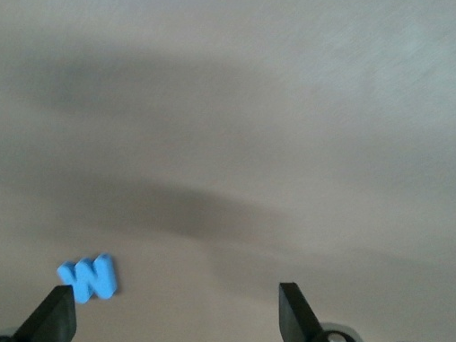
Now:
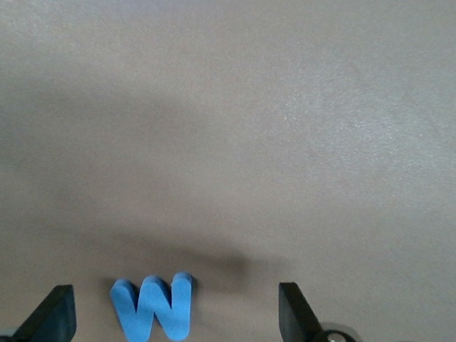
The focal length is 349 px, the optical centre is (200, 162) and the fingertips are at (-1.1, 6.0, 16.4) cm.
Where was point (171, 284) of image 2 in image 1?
[93, 262]
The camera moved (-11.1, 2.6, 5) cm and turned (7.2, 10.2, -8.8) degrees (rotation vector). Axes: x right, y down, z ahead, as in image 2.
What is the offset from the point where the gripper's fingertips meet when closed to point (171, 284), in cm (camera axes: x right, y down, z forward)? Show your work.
Match in image 1: (93, 262)
Lens distortion: small
Without the rotation = (93, 262) rotated by (-7.2, -10.2, 8.8) degrees = (-6, 297)
Disparity in x = -6 - 171 = -177 px
Pixels from centre = -6 - 200 = -206 px
Depth = (focal length * move right - pixels from centre * move ahead) / disparity = (349 * (-11.1) - (-206) * 5) / (-177) = (-3873.9 - (-1030)) / (-177) = -2843.9 / (-177) = 16.1 cm
Right of the camera = (x - centre x) * depth / focal length = (171 - 200) * 16.1 / 349 = -1.3 cm
Down from the camera = (y - centre y) * depth / focal length = (284 - 162) * 16.1 / 349 = 5.6 cm
From the fingertips = (right, down, depth) - fingertips = (-1.3, 5.6, 16.1) - (-1.1, 6.0, 16.4) = (-0.2, -0.4, -0.3) cm
Is that point where the fingertips would close? yes
